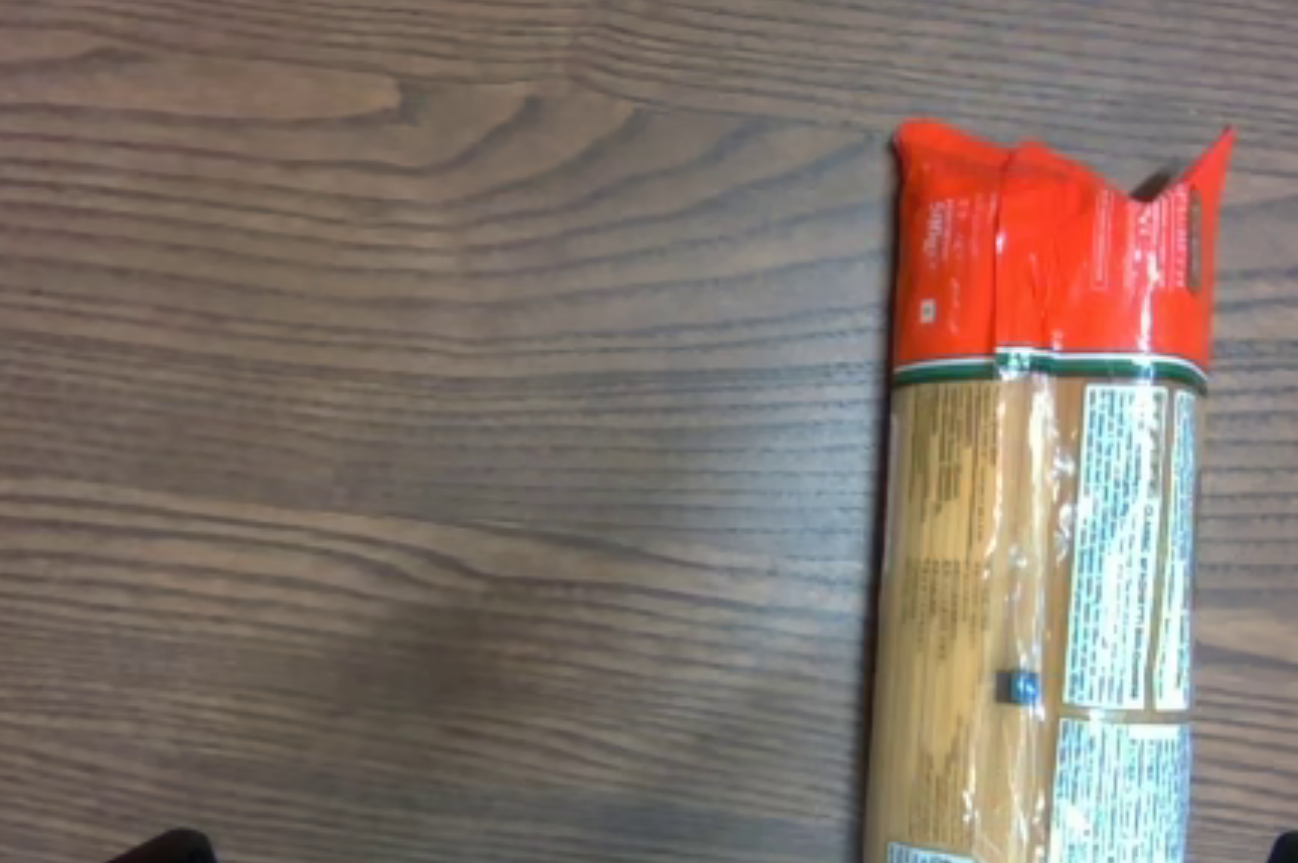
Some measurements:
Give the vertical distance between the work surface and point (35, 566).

Approx. 0 mm.

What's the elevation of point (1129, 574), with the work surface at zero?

Approx. 47 mm.

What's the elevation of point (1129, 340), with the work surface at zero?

Approx. 43 mm.

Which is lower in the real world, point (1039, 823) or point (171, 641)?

Point (171, 641).

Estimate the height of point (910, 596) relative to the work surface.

Approx. 31 mm.

